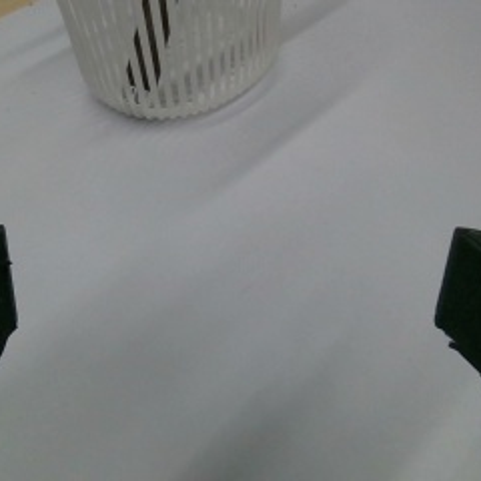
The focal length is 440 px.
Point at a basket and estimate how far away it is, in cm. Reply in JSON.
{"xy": [175, 55], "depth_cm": 21.2}
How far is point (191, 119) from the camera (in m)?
0.25
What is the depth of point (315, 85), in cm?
26.4
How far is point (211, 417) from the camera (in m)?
0.15
